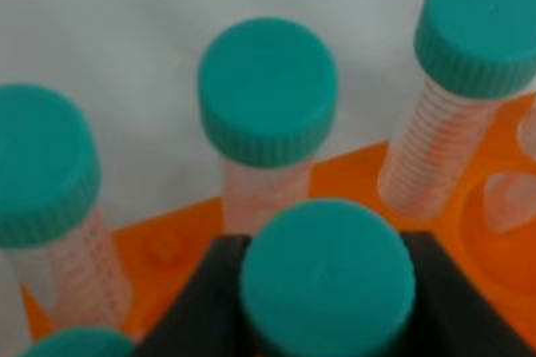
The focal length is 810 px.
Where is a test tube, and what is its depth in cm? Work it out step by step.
Location: (326, 290)
Edges: (239, 304), (413, 304)
Size in pixels = 413 - 239 = 174 px
Physical size ≈ 1.9 cm
Depth = focal length * physical size / size in pixels = 810 * 1.9 / 174 = 8.8 cm
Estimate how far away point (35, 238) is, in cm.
10.7
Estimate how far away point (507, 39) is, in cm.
12.4
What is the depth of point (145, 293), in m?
0.160
